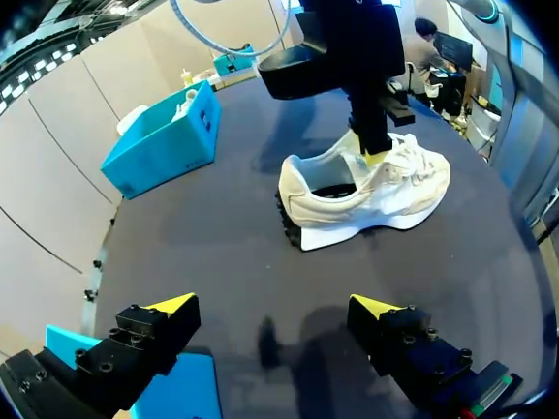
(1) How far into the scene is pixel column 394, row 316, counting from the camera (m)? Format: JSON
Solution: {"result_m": 0.066}
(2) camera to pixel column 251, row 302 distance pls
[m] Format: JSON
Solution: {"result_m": 0.250}
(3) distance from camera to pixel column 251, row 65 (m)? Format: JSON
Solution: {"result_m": 1.350}
